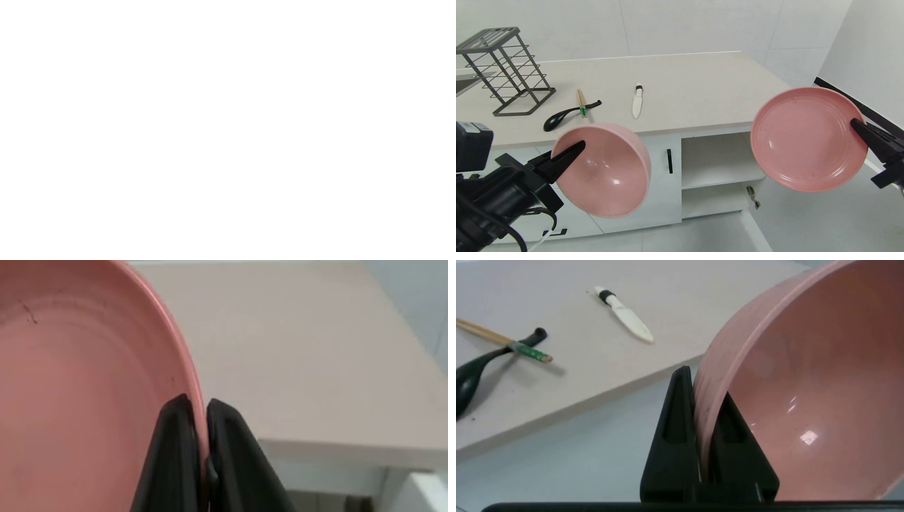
The picture puts the plate near 15,450 at a depth of 6.0 inches.
The picture puts the point at 77,450 at a depth of 5.7 inches.
The picture puts the point at 13,321 at a depth of 6.1 inches.
The picture puts the point at 85,470 at a depth of 5.6 inches.
The picture puts the point at 1,486 at a depth of 5.9 inches.
The picture puts the point at 110,372 at a depth of 5.5 inches.
The distance between the lens and the point at 86,307 is 5.7 inches.
From the viewpoint of this photo, the point at 53,410 is 5.9 inches away.
